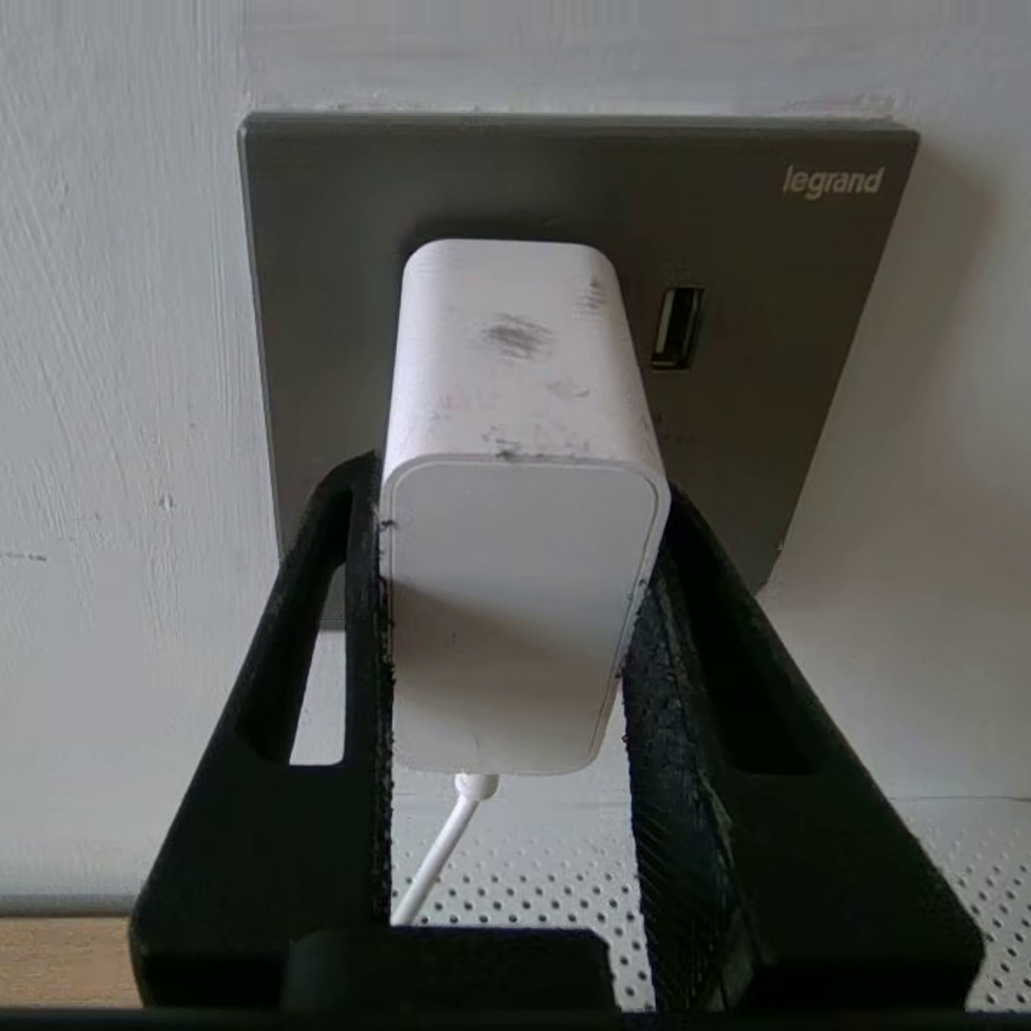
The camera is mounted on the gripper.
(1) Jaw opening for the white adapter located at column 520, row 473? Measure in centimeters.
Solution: about 2.9cm
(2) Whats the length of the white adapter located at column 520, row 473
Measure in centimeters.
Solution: about 6.9cm
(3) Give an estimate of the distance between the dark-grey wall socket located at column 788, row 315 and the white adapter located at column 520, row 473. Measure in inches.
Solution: about 2.5in
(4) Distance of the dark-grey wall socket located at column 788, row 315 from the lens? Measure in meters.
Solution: about 0.130m
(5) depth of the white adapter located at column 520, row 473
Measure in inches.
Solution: about 3.6in
